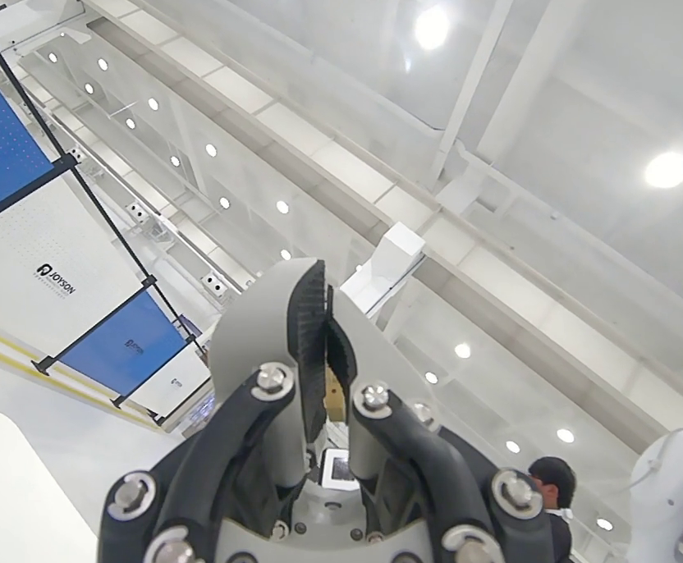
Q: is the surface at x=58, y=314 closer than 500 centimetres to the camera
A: yes
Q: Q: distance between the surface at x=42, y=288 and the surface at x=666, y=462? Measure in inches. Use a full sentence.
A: The actual distance between the surface at x=42, y=288 and the surface at x=666, y=462 is close to 129.0 inches.
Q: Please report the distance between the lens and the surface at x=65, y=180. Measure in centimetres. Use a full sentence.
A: In this image, the depth of the surface at x=65, y=180 is roughly 227.6 centimetres.
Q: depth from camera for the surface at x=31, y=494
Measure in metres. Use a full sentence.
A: The camera is separated from the surface at x=31, y=494 by 0.482 metres.
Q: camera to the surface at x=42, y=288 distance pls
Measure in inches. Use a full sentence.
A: The camera is separated from the surface at x=42, y=288 by 102.8 inches.
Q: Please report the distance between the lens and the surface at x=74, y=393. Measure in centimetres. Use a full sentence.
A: Looking through the camera, the surface at x=74, y=393 is about 319.7 centimetres away.
